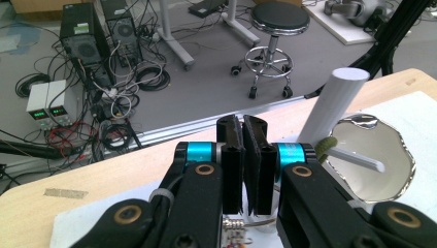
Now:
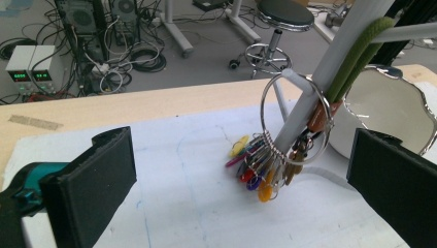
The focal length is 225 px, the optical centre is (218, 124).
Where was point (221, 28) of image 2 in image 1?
[219, 33]
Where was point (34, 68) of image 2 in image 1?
[51, 105]
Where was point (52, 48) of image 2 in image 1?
[63, 82]
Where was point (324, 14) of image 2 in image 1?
[322, 3]
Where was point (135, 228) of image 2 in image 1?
out of view
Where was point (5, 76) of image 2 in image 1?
[26, 116]
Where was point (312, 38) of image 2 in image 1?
[312, 30]
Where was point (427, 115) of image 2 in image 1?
[404, 152]
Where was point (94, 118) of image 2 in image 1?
[112, 181]
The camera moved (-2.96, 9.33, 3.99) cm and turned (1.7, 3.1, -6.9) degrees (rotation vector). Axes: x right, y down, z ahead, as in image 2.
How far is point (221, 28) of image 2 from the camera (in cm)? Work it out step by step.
Same point in image 1: (219, 33)
Lens distortion: small
Corrected for the turn = (219, 33) rotated by (-1.7, -3.1, 6.9) degrees = (217, 41)
Disparity in y = 41 - 28 = 13 px
Pixels from centre = 41 - 124 = -83 px
Depth = (focal length * move down - pixels from centre * move ahead) / disparity = (225 * 9.33 - (-83) * 3.99) / 13 = (2099.25 - (-331.17)) / 13 = 2430.42 / 13 = 187.0 cm
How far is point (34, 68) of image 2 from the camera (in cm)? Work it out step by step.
Same point in image 1: (51, 105)
Lens distortion: small
Corrected for the turn = (51, 105) rotated by (-1.7, -3.1, 6.9) degrees = (35, 90)
Disparity in y = 90 - 68 = 22 px
Pixels from centre = 90 - 124 = -34 px
Depth = (focal length * move down - pixels from centre * move ahead) / disparity = (225 * 9.33 - (-34) * 3.99) / 22 = (2099.25 - (-135.66)) / 22 = 2234.91 / 22 = 101.6 cm
